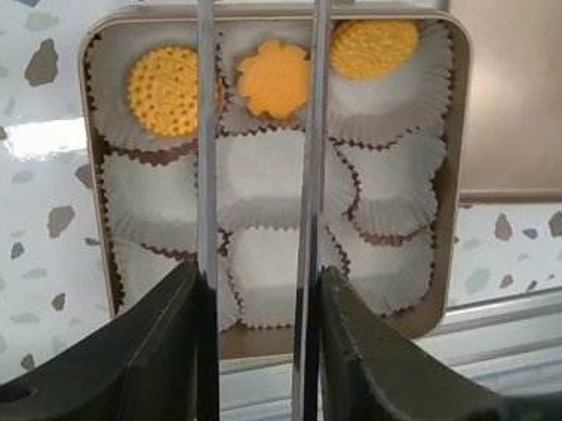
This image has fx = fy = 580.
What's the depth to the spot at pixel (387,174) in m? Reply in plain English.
About 0.329 m.
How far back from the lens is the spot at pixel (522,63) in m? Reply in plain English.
Roughly 0.337 m.
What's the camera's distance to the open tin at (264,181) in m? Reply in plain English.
Roughly 0.343 m from the viewpoint.
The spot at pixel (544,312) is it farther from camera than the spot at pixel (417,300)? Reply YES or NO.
YES
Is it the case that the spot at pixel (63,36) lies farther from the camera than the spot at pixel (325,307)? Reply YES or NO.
YES
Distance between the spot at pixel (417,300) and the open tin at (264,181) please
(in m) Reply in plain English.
It comes to 0.119 m.
